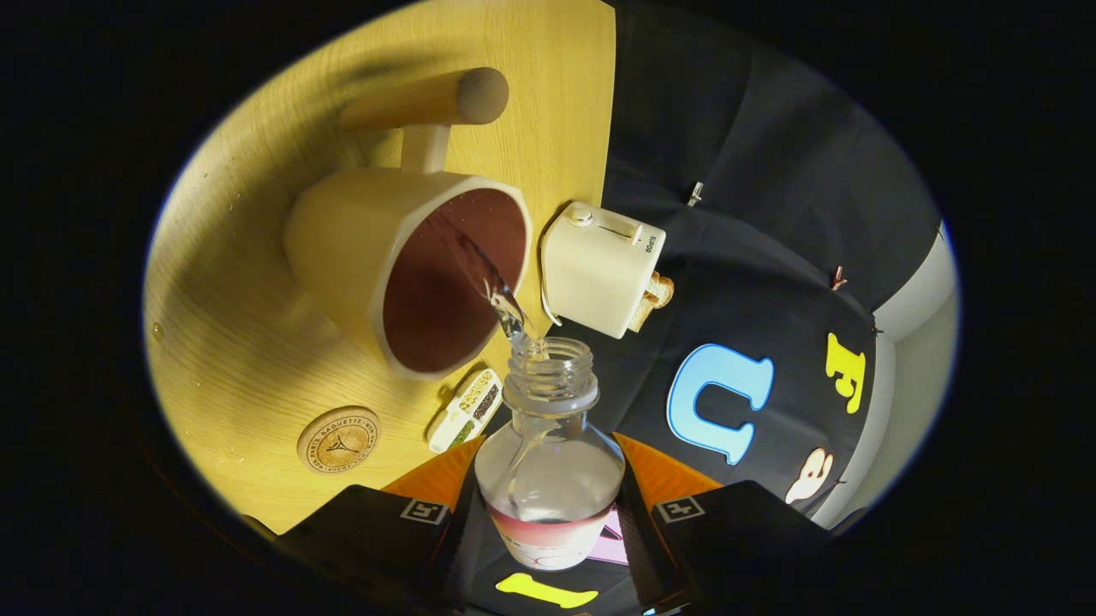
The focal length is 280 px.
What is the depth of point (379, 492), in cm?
6.4
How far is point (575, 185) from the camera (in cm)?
43.3
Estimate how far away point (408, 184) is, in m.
0.062
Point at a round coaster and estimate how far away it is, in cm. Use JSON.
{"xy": [338, 440], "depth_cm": 15.4}
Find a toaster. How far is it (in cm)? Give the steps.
Pixel: (599, 267)
Edge pixels: (540, 252), (647, 288)
Size in the image = sqrt((647 - 540)**2 + (288 - 252)**2) = 113 px
Real size ~ 15.8 cm
Depth = focal length * real size / size in the image = 280 * 15.8 / 113 = 39.2 cm
